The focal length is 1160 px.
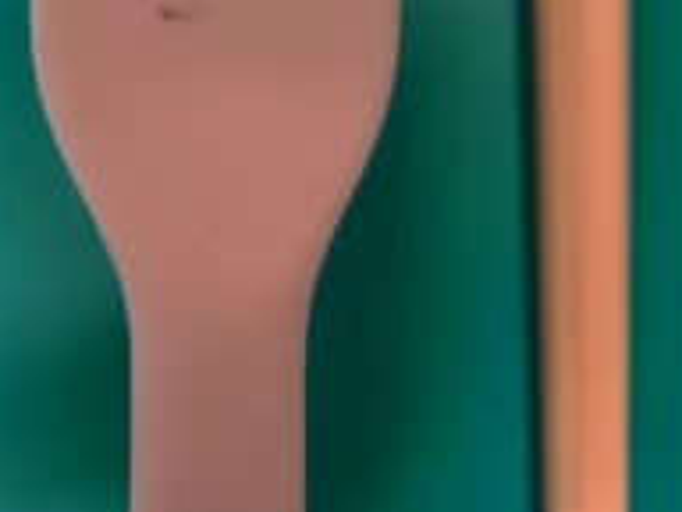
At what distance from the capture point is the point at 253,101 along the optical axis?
92 millimetres

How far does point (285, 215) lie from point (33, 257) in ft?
0.086

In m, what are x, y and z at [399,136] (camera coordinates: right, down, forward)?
(0.005, -0.010, 0.102)

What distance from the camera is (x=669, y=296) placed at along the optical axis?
10.1 centimetres

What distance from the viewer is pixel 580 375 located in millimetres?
105

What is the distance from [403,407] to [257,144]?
0.030 meters

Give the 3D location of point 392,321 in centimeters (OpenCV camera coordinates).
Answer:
(0.4, 0.6, 10.5)

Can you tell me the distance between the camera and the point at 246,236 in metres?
0.091

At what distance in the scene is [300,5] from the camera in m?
0.092

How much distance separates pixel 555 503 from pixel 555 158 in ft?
0.103

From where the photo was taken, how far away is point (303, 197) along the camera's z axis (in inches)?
3.63

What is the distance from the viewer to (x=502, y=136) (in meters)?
0.103

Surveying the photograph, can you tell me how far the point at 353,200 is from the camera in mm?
103

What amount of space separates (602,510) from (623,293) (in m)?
0.020

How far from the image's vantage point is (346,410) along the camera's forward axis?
10.6 centimetres

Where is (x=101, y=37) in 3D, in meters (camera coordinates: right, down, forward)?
(-0.019, -0.017, 0.090)

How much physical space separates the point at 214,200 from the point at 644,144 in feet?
0.122
